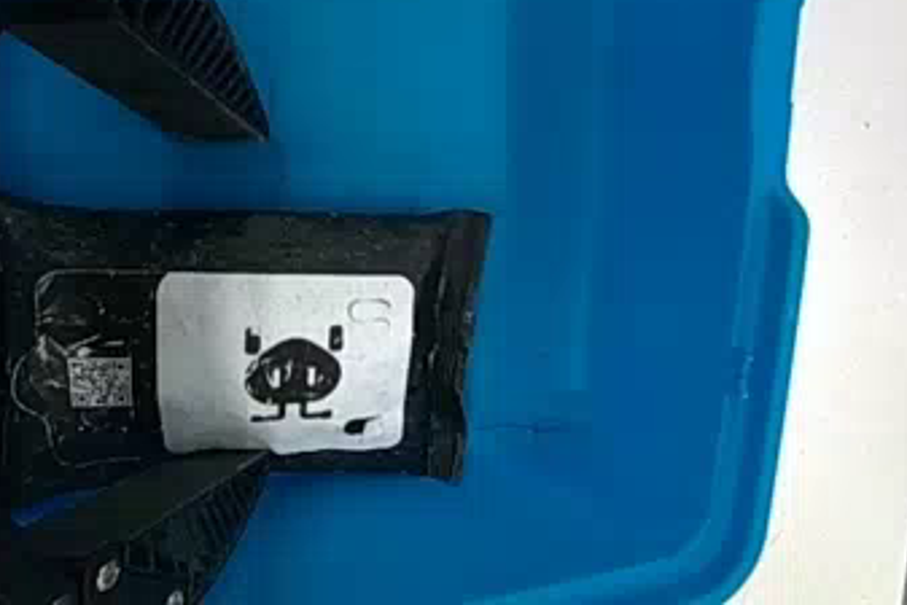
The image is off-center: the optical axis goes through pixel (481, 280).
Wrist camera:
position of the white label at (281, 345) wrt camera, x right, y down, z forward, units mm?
(-55, 18, 159)

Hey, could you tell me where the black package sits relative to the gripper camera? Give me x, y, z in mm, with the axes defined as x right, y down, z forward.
(-69, 13, 154)

